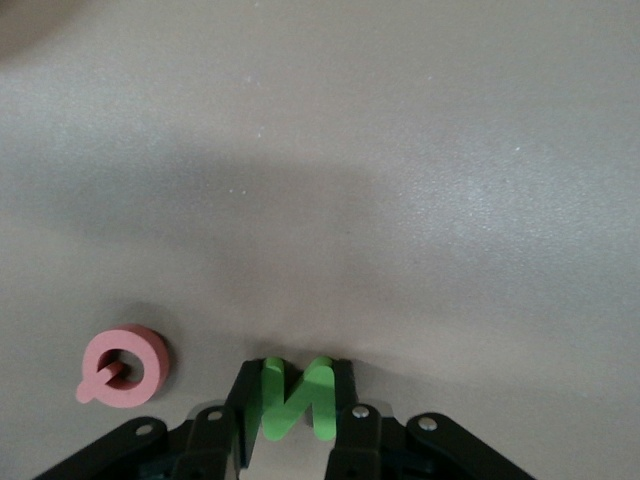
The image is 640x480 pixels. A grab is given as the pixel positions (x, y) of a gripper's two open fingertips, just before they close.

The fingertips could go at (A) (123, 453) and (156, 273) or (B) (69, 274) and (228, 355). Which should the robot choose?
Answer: A

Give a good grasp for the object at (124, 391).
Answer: [[84, 311], [171, 414]]

